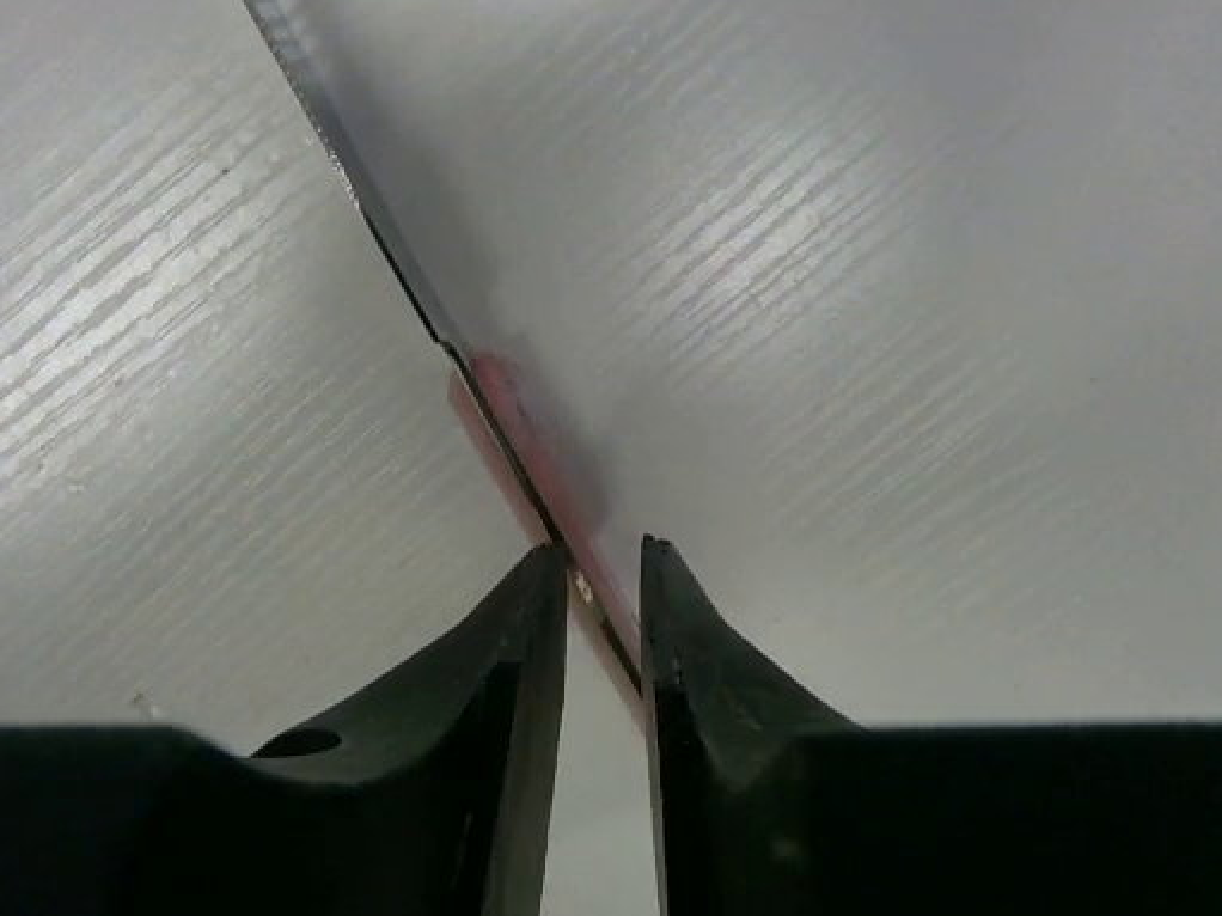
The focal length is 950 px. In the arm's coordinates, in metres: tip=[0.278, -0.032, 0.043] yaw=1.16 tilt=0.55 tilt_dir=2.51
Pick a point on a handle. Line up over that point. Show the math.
Handle: pixel (508, 436)
Going straight down, the gripper lands at: (591, 511)
Error right in the picture ≈ -0.013 m
Error up in the picture ≈ 0.016 m
Picture right, in the arm's axes = (cos(yaw), sin(yaw)) = (cos(1.16), sin(1.16)) = (0.399, 0.917)
Picture up, in the arm's axes = (-sin(yaw), cos(yaw)) = (-0.917, 0.399)
Move = error right × picture right + error up × picture up = -0.013 × (0.399, 0.917) + 0.016 × (-0.917, 0.399) = (-0.020, -0.006) m
Goal = tip + move = (0.278, -0.032) + (-0.020, -0.006) = (0.258, -0.038) m
Length of the move = √((-0.020)² + (-0.006)²) = 0.021 m
Lined up already (within 0.02 m)? 0.021 ≥ 0.02, so no
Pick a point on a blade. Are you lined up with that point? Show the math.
Blade: pixel (321, 125)
Going straight down, the gripper lands at: (591, 511)
Error right in the picture ≈ -0.038 m
Error up in the picture ≈ 0.066 m
Picture right, in the arm's axes = (cos(yaw), sin(yaw)) = (cos(1.16), sin(1.16)) = (0.399, 0.917)
Picture up, in the arm's axes = (-sin(yaw), cos(yaw)) = (-0.917, 0.399)
Move = error right × picture right + error up × picture up = -0.038 × (0.399, 0.917) + 0.066 × (-0.917, 0.399) = (-0.076, -0.009) m
Goal = tip + move = (0.278, -0.032) + (-0.076, -0.009) = (0.202, -0.041) m
Length of the move = √((-0.076)² + (-0.009)²) = 0.077 m
Lined up (within 0.02 m)? 0.077 ≥ 0.02, so no
